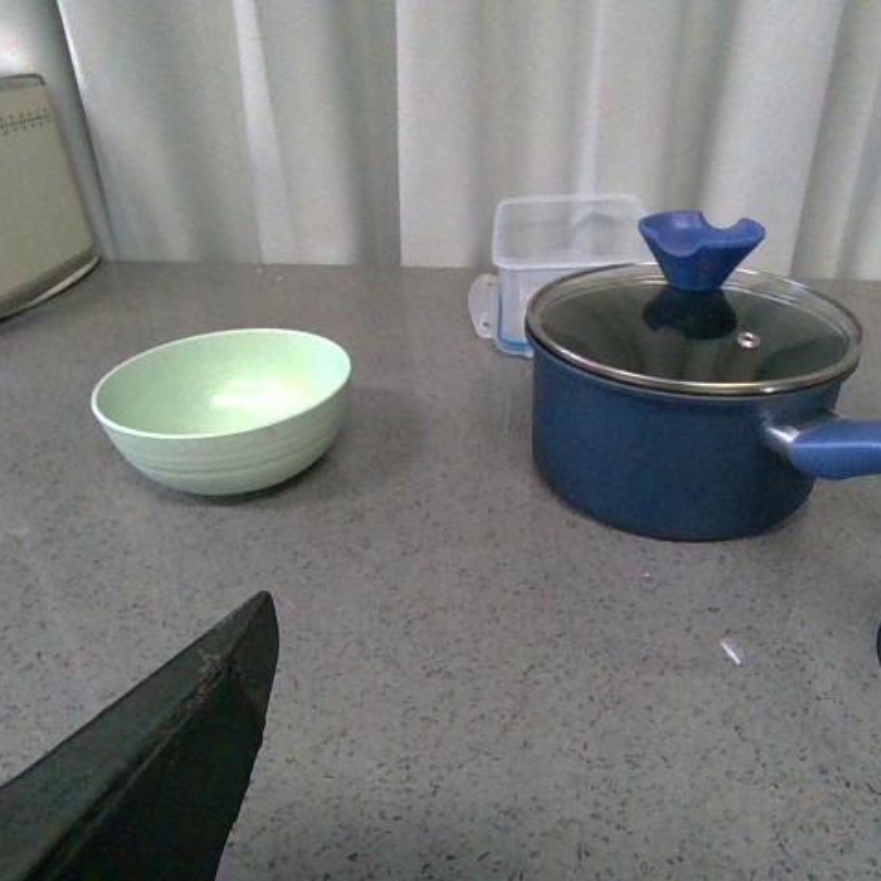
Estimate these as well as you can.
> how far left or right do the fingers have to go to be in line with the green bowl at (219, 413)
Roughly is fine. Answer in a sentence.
Seen from the wrist camera, the green bowl is offset from the fingertips by 183 millimetres left.
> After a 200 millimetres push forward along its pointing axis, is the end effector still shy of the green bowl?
yes
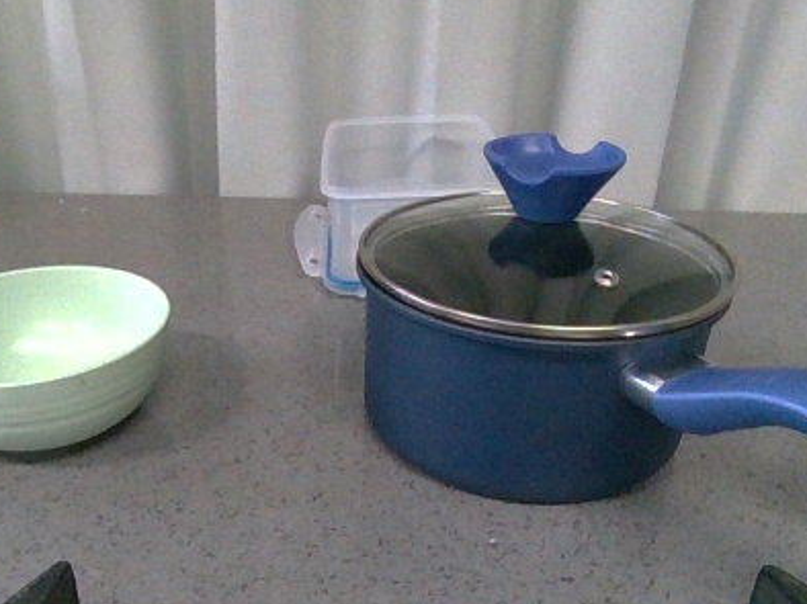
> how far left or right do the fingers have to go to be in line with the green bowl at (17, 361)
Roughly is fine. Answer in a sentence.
Seen from the wrist camera, the green bowl is offset from the fingertips by 181 millimetres left.
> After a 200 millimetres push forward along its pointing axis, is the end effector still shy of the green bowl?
yes
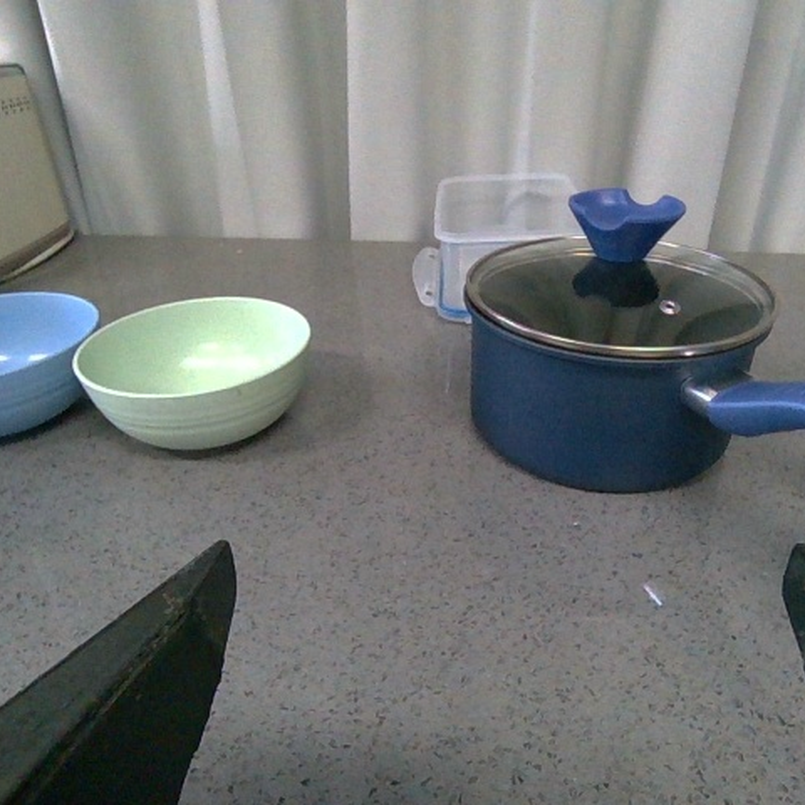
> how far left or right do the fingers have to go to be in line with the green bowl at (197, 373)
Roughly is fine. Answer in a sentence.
Seen from the wrist camera, the green bowl is offset from the fingertips by 175 millimetres left.
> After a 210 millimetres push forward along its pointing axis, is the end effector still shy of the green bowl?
yes
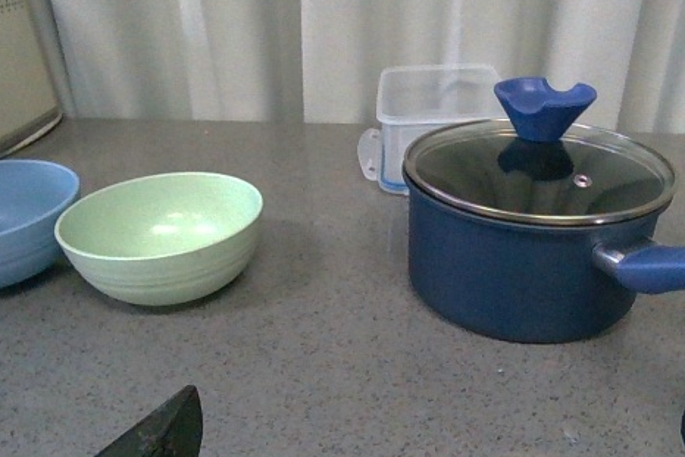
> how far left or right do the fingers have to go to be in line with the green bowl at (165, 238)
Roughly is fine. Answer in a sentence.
Seen from the wrist camera, the green bowl is offset from the fingertips by 177 millimetres left.
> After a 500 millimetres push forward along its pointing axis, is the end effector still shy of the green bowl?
no
